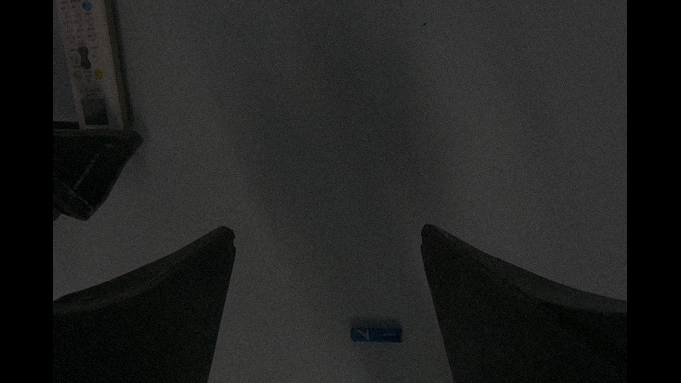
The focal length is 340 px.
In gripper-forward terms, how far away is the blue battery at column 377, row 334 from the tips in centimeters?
0.5 cm
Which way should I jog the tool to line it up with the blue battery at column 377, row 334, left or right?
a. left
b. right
b.
